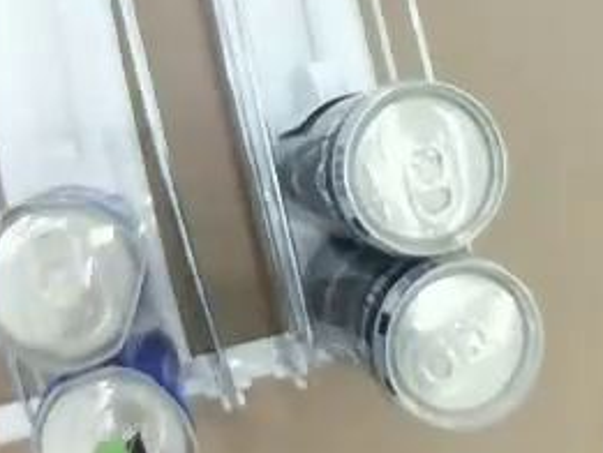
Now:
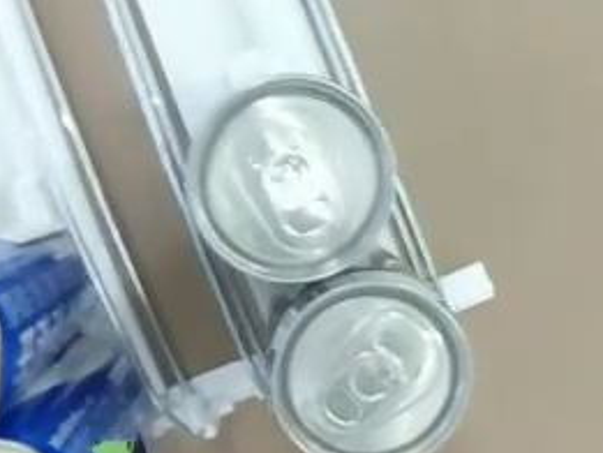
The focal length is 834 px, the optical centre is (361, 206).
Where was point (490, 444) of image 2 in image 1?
[470, 442]
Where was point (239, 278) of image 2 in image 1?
[274, 263]
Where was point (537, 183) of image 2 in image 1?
[539, 216]
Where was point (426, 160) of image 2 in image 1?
hidden
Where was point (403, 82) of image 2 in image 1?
hidden
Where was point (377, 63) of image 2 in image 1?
hidden
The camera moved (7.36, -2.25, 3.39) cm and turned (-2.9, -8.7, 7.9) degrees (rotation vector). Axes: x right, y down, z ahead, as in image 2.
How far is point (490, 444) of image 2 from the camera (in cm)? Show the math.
Same point in image 1: (470, 442)
Lens distortion: too large to triangulate
Depth ≈ 37.5 cm
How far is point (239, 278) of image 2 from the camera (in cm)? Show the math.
Same point in image 1: (274, 263)
Lens distortion: small
Without the rotation = (274, 263) rotated by (2.9, 8.7, -7.9) degrees = (406, 223)
Parallax in x = 406 − 239 = 167 px
Pixels from centre = 406 − 361 = 45 px
Depth = (focal length × move right − pixels from centre × move ahead) ÷ parallax = (834 × 7.36 − 45 × 3.39) ÷ 167 = (6138.24 − 152.55) ÷ 167 = 5985.69 ÷ 167 = 35.8 cm
